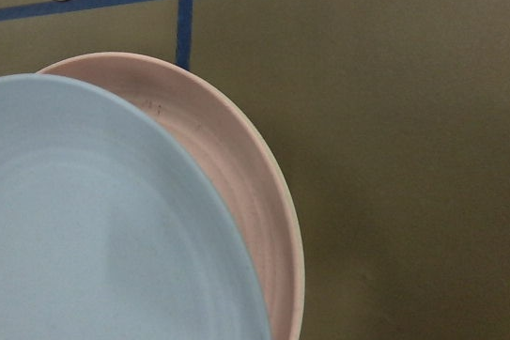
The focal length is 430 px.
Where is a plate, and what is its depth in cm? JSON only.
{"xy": [198, 115], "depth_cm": 23.1}
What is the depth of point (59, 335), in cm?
20.1
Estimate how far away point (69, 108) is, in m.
0.19
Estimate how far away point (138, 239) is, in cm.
19.2
